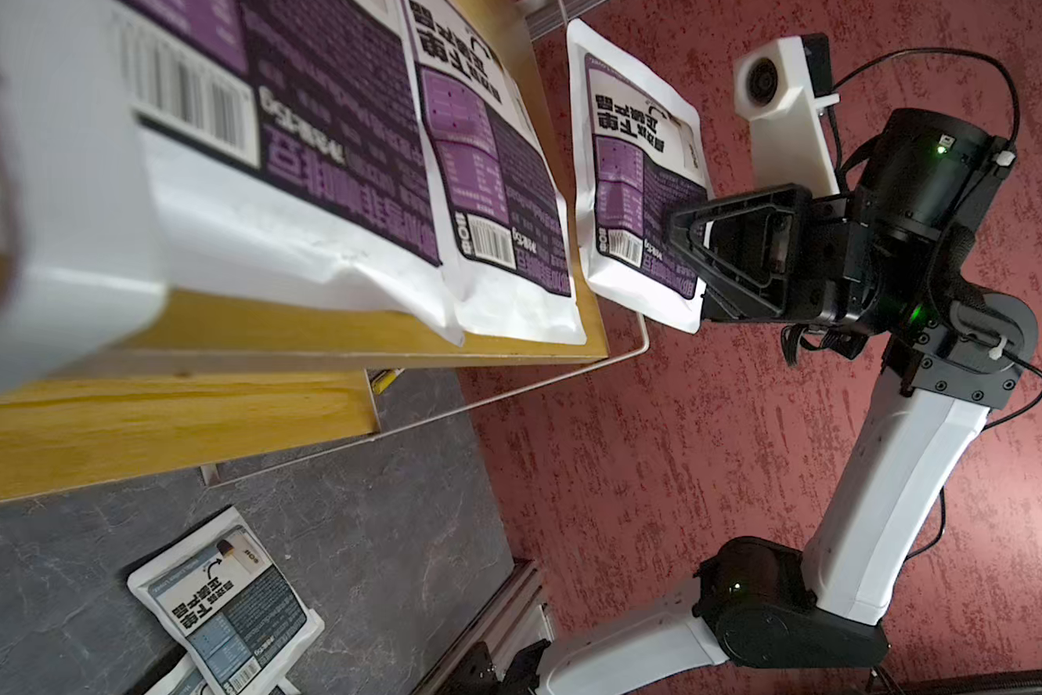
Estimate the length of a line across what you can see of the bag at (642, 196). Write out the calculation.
Physical size ≈ 12.5 cm
Edge pixels: (636, 60), (649, 316)
Apparent size = √((649 − 636)² + (316 − 60)²) = 256 px
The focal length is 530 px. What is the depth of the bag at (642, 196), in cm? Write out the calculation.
Distance = focal length × physical size ÷ apparent size = 530 × 12.5 ÷ 256 = 25.9 cm
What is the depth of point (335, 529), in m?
0.52
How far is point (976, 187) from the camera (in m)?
0.31
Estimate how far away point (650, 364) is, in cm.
79.0
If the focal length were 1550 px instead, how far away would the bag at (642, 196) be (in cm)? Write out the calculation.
Distance = focal length × physical size ÷ apparent size = 1550 × 12.5 ÷ 256 = 75.7 cm
